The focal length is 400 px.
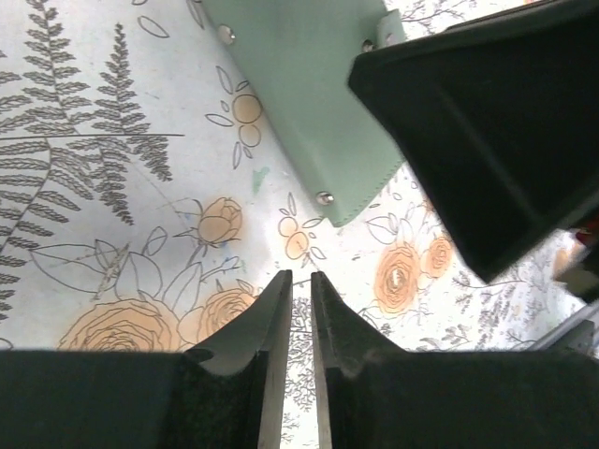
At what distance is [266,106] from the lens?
155 millimetres

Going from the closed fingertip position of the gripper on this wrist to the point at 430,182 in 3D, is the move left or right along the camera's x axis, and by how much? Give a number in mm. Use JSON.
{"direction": "right", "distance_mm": 36}

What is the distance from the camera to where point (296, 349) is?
18.3 centimetres

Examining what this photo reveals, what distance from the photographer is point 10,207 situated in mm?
112

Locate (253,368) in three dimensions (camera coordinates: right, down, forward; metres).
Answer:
(-0.007, 0.023, 0.064)

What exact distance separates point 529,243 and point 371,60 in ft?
0.225

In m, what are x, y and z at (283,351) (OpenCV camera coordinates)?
(-0.005, 0.037, 0.118)

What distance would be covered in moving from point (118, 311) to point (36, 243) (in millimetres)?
33

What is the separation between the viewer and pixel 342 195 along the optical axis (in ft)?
0.549

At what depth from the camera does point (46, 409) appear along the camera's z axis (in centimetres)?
3.1

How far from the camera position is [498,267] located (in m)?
0.099

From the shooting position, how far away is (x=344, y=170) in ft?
0.544

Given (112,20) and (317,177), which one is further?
(317,177)

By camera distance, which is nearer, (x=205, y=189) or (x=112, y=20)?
(x=112, y=20)

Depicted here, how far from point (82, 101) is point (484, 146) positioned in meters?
0.113

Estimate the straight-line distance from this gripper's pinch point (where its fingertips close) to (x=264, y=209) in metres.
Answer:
0.034

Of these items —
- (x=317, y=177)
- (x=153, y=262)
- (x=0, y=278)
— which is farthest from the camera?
(x=317, y=177)

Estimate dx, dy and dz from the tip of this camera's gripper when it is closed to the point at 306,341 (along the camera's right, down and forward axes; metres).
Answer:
(0.002, 0.034, 0.038)

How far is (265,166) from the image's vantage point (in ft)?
0.532

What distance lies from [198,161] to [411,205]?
0.128 metres

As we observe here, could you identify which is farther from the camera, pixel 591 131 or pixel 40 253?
pixel 40 253

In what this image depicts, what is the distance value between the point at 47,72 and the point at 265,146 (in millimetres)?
75

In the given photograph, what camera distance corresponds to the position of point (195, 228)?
14.6cm

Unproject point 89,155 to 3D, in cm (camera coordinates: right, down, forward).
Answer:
(-6.3, -2.1, 12.2)

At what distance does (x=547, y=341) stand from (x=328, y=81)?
0.368 meters

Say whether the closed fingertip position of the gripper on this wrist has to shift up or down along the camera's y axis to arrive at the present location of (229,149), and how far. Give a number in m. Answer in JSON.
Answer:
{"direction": "up", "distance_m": 0.048}

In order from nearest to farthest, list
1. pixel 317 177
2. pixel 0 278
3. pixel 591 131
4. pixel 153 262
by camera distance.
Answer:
pixel 591 131 < pixel 0 278 < pixel 153 262 < pixel 317 177
